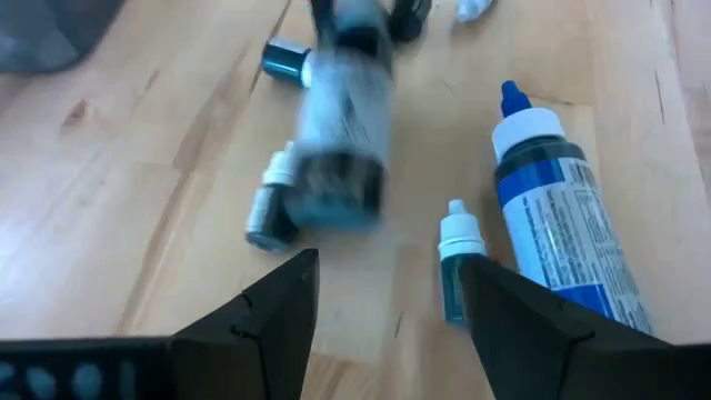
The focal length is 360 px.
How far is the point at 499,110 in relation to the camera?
18.2cm

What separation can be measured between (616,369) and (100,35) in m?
0.27

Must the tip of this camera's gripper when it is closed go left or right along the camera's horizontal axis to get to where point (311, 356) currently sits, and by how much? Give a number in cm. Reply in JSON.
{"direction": "left", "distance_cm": 2.8}

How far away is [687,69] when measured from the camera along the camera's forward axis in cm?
19.4

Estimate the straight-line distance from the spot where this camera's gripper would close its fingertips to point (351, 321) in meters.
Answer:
0.04

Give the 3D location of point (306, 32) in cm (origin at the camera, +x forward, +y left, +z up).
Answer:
(20.7, 3.0, 9.9)

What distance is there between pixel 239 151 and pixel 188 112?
0.04 metres

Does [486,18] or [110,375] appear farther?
[486,18]

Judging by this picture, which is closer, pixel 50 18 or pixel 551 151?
pixel 551 151

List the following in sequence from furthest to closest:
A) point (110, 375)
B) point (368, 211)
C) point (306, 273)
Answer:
1. point (368, 211)
2. point (306, 273)
3. point (110, 375)

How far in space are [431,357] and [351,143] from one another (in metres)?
0.08

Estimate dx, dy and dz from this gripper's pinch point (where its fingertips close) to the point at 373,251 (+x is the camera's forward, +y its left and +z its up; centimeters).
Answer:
(4.1, 0.4, -0.1)

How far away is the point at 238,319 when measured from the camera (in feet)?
0.21

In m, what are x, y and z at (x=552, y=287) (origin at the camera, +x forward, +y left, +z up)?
(0.116, -0.063, -0.027)

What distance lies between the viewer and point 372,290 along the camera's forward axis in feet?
0.47

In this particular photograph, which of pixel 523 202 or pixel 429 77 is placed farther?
pixel 429 77

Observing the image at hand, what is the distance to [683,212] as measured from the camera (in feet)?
0.52

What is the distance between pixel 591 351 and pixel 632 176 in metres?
0.15

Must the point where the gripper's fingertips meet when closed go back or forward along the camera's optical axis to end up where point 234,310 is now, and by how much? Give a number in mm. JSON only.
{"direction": "back", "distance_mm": 42}

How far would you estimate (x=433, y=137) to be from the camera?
175 mm

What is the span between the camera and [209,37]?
0.20 m

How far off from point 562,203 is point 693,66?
154mm

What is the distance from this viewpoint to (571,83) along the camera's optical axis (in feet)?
0.62

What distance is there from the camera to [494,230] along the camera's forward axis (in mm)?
154

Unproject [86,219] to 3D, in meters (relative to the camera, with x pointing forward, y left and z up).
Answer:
(0.156, 0.120, -0.007)

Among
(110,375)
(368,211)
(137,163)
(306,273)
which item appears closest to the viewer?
(110,375)

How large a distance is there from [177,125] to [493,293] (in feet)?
0.54
